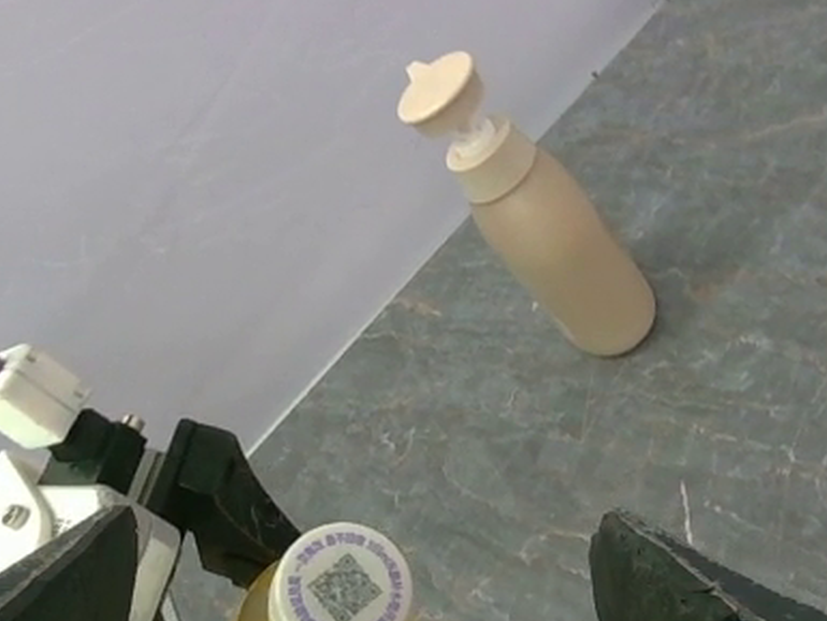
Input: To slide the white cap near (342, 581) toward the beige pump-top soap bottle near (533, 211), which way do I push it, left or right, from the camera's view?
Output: Right.
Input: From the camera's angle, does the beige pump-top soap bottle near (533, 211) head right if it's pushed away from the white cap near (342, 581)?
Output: Yes.
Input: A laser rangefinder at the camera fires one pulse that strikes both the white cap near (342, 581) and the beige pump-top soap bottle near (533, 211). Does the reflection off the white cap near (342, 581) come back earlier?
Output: Yes.
